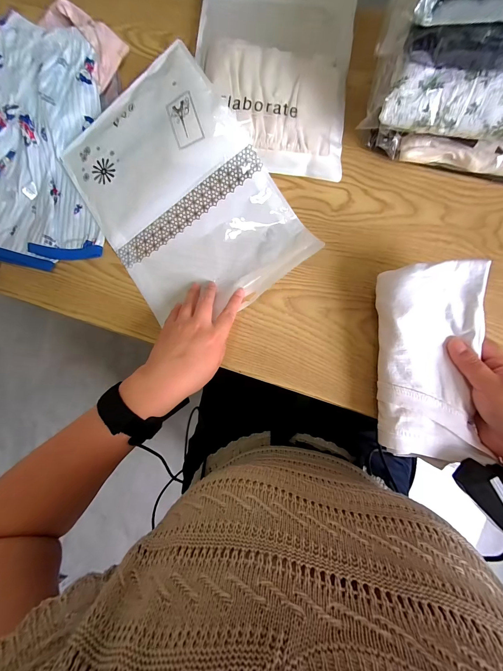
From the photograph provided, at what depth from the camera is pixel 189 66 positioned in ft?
1.148

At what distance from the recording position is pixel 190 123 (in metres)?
0.350

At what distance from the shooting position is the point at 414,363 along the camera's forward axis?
27.9cm

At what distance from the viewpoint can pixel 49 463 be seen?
0.820ft

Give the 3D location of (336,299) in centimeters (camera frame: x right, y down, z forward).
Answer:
(11.1, -4.7, 34.6)

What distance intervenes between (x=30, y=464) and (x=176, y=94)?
0.466 m

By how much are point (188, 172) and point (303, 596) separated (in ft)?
1.446

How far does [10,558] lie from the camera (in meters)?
0.223

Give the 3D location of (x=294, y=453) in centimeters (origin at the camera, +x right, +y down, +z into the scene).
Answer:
(5.7, 15.7, 35.1)

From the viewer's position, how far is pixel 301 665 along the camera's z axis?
0.416 feet

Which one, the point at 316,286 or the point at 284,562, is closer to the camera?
the point at 284,562

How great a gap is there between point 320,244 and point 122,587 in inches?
14.09

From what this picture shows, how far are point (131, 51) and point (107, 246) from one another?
0.346 meters

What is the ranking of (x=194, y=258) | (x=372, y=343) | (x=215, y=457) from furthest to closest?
(x=215, y=457), (x=194, y=258), (x=372, y=343)

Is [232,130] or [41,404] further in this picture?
[41,404]

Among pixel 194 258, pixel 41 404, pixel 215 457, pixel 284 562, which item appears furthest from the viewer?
pixel 41 404

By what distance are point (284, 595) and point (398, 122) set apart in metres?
0.419

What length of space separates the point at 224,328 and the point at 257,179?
212 millimetres

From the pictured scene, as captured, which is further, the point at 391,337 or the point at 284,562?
the point at 391,337

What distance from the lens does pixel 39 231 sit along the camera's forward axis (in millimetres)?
392

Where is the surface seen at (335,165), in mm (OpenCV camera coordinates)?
(112, -226, 353)

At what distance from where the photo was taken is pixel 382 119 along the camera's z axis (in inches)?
11.17

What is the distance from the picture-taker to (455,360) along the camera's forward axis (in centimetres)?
28.0
